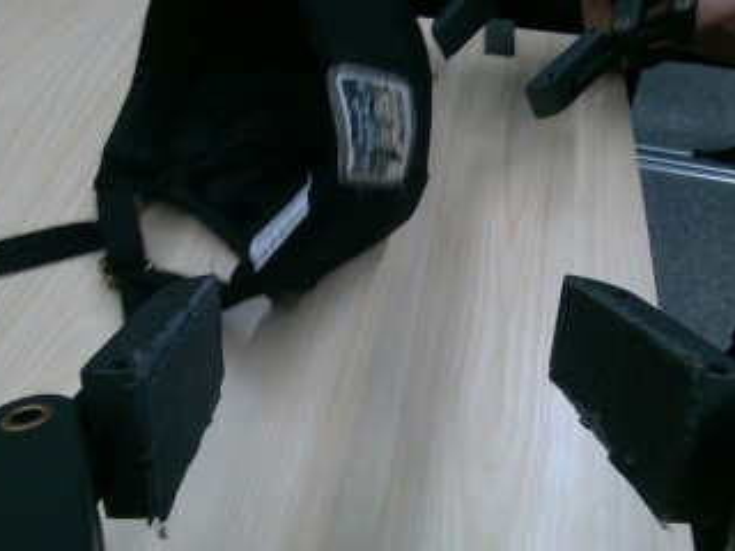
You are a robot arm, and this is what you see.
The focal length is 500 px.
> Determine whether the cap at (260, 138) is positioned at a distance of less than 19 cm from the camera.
no
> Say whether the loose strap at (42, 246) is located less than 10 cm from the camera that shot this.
no
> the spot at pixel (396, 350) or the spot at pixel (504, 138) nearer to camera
the spot at pixel (396, 350)
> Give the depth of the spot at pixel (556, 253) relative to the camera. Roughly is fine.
25 cm
